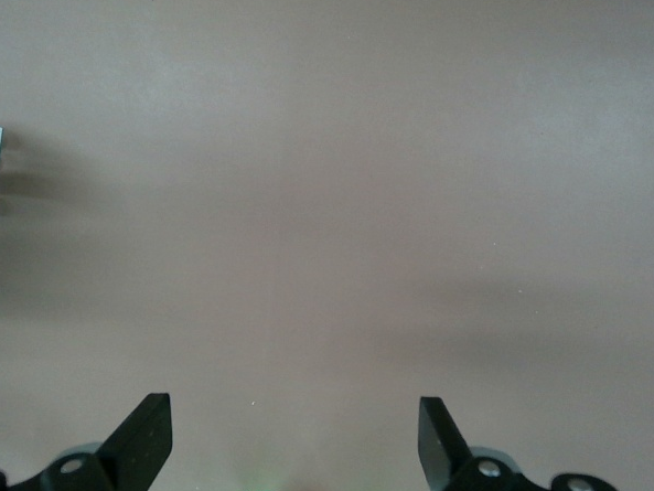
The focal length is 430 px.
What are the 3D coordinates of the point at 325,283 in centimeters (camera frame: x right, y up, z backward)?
(-0.2, -5.3, -60.9)

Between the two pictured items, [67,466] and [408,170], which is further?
[408,170]

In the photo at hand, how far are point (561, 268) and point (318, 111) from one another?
1.319 feet

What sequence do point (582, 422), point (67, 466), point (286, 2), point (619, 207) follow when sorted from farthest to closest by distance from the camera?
point (582, 422) > point (619, 207) > point (286, 2) > point (67, 466)

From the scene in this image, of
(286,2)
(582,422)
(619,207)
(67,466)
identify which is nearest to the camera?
(67,466)

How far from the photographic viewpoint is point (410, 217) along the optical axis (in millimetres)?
589

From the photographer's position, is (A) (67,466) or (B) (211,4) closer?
(A) (67,466)

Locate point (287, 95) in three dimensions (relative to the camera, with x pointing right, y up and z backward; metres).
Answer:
(-0.052, 0.198, -0.563)

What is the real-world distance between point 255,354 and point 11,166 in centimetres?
43.3

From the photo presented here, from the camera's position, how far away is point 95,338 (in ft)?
2.082

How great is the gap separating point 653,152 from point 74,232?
2.635 ft

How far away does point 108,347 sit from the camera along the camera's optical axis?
63.7 cm

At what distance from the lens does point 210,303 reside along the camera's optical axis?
62.0 cm

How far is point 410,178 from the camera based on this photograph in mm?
579

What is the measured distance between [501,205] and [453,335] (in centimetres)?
19.7

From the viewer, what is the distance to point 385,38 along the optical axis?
0.547 m

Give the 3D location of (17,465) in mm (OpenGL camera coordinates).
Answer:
(-499, -354, -678)

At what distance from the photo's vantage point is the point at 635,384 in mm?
624

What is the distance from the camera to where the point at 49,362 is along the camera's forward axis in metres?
0.644

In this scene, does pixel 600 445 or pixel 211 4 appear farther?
pixel 600 445

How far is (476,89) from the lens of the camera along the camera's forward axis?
556 mm

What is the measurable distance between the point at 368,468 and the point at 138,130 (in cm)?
60.5
